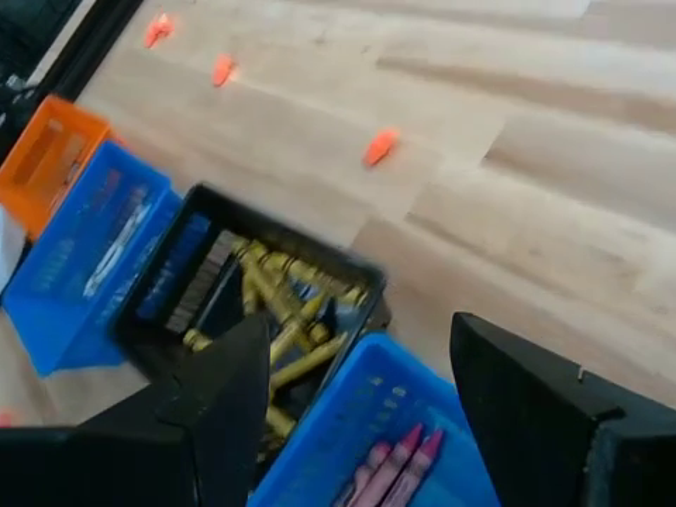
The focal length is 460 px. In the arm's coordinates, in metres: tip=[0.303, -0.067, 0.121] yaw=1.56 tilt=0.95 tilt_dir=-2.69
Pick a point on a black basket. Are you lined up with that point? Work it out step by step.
Black basket: pixel (200, 304)
Going straight down, the gripper lands at: (497, 402)
Offset right in the image ≈ -0.182 m
Offset up in the image ≈ 0.075 m
Image right, in the arm's axes = (cos(yaw), sin(yaw)) = (cos(1.56), sin(1.56)) = (0.011, 1.000)
Image up, in the arm's axes = (-sin(yaw), cos(yaw)) = (-1.000, 0.011)
Move = offset right × image right + offset up × image up = -0.182 × (0.011, 1.000) + 0.075 × (-1.000, 0.011) = (-0.077, -0.181) m
New position = tip + move = (0.303, -0.067) + (-0.077, -0.181) = (0.226, -0.248) m
Length of the move = √((-0.077)² + (-0.181)²) = 0.197 m
Lined up (within 0.02 m)? 0.197 ≥ 0.02, so no
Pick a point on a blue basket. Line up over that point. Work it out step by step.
Blue basket: pixel (386, 395)
Going straight down, the gripper lands at: (497, 402)
Offset right in the image ≈ -0.042 m
Offset up in the image ≈ 0.003 m
Image right, in the arm's axes = (cos(yaw), sin(yaw)) = (cos(1.56), sin(1.56)) = (0.011, 1.000)
Image up, in the arm's axes = (-sin(yaw), cos(yaw)) = (-1.000, 0.011)
Move = offset right × image right + offset up × image up = -0.042 × (0.011, 1.000) + 0.003 × (-1.000, 0.011) = (-0.003, -0.042) m
New position = tip + move = (0.303, -0.067) + (-0.003, -0.042) = (0.300, -0.109) m
Length of the move = √((-0.003)² + (-0.042)²) = 0.042 m
Lined up before moving (within 0.02 m)? 0.042 ≥ 0.02, so no
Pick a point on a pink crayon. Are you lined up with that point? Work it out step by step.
Pink crayon: pixel (389, 471)
Going straight down, the gripper lands at: (497, 402)
Offset right in the image ≈ -0.050 m
Offset up in the image ≈ -0.029 m
Image right, in the arm's axes = (cos(yaw), sin(yaw)) = (cos(1.56), sin(1.56)) = (0.011, 1.000)
Image up, in the arm's axes = (-sin(yaw), cos(yaw)) = (-1.000, 0.011)
Move = offset right × image right + offset up × image up = -0.050 × (0.011, 1.000) + (-0.029) × (-1.000, 0.011) = (0.028, -0.050) m
New position = tip + move = (0.303, -0.067) + (0.028, -0.050) = (0.331, -0.117) m
Length of the move = √(0.028² + (-0.050)²) = 0.057 m
Lined up (within 0.02 m)? 0.057 ≥ 0.02, so no
